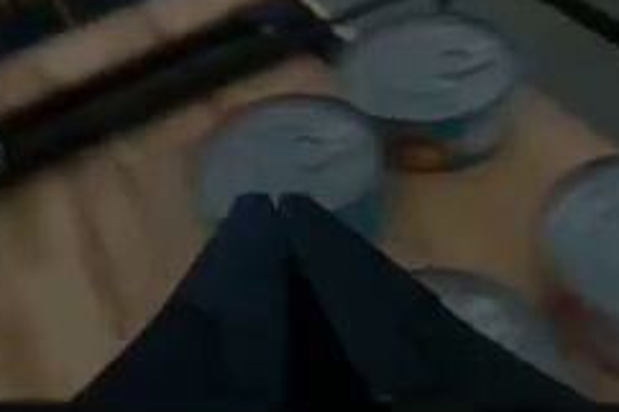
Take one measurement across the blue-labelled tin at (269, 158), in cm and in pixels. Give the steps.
Actual span ~ 8.6 cm
Opposite edges: (199, 151), (385, 172)
Span in the image = sqrt((385 - 199)**2 + (172 - 151)**2) = 187 px
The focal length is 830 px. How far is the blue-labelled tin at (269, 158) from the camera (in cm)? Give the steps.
Distance = focal length * actual span / span in the image = 830 * 8.6 / 187 = 38.2 cm
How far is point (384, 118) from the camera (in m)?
0.375
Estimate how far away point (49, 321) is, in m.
0.559
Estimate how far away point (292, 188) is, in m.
0.359
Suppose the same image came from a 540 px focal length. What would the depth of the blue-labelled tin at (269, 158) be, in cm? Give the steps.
Distance = focal length * actual span / span in the image = 540 * 8.6 / 187 = 24.8 cm
